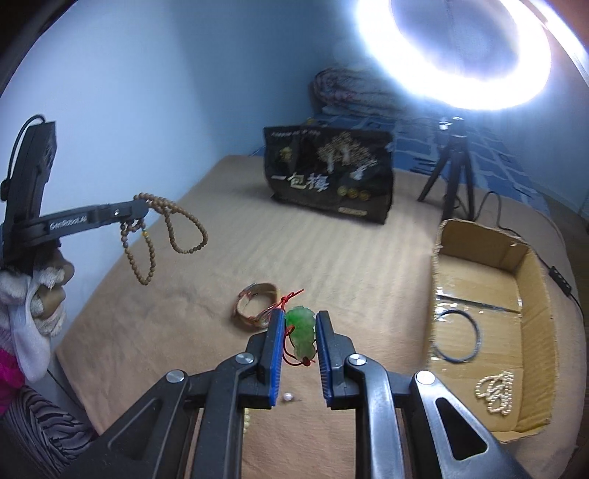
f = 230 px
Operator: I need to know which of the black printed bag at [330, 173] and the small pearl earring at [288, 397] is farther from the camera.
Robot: The farther one is the black printed bag.
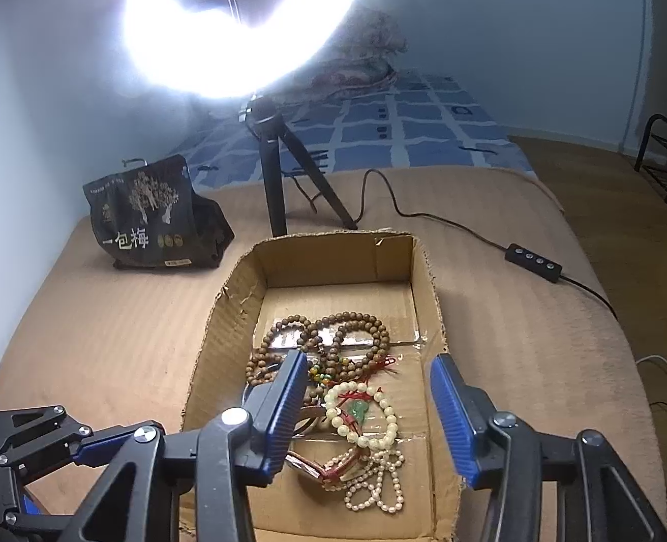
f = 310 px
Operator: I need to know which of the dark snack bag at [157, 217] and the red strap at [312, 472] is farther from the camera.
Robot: The farther one is the dark snack bag.
